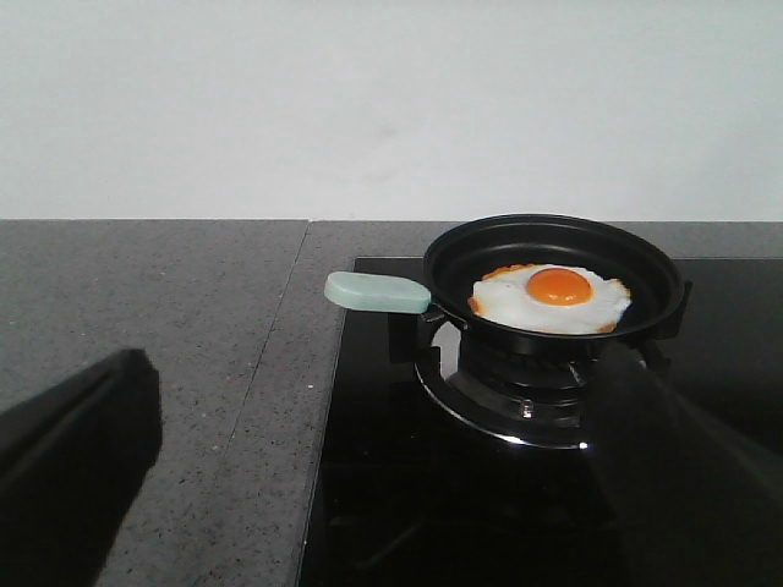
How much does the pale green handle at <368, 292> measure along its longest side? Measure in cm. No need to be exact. 6 centimetres.
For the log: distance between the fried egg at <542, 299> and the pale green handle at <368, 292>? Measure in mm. 130 millimetres.
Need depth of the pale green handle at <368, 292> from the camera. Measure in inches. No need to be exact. 13 inches.
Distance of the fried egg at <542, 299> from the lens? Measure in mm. 392 millimetres.
